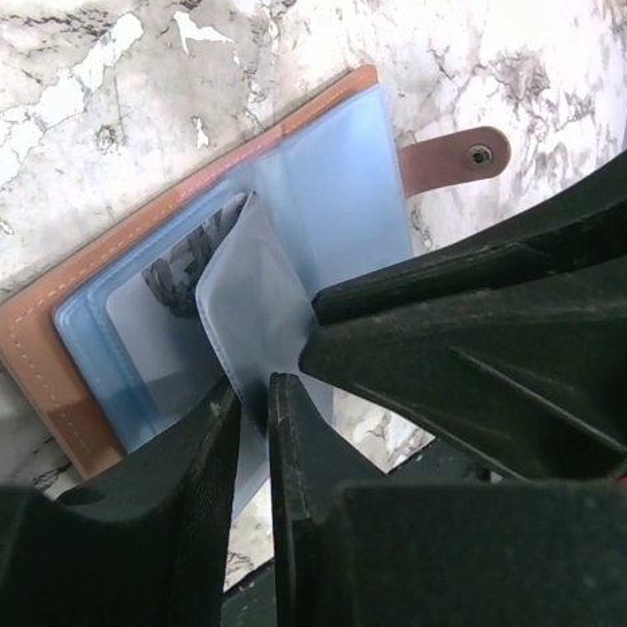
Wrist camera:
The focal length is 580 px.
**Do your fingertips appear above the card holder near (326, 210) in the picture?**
No.

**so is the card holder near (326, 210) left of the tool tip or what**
no

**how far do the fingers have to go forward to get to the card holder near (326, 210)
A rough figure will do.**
Approx. 7 cm.

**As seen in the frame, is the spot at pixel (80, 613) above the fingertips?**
No.

